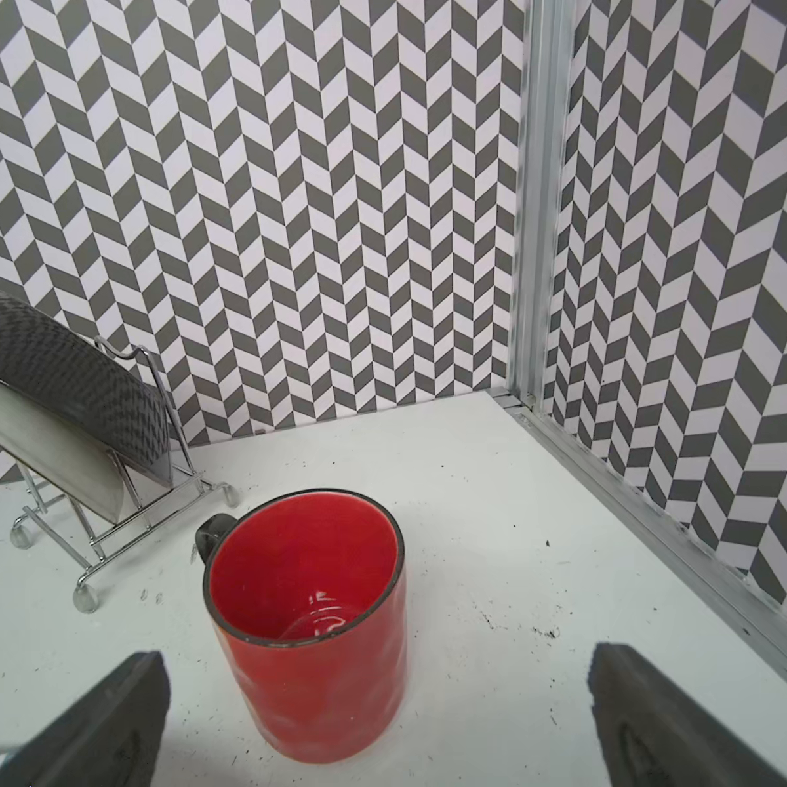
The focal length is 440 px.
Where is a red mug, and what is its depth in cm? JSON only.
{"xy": [303, 564], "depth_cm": 24.2}
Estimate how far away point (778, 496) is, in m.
0.28
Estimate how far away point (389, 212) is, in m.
0.44
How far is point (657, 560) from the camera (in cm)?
30.0
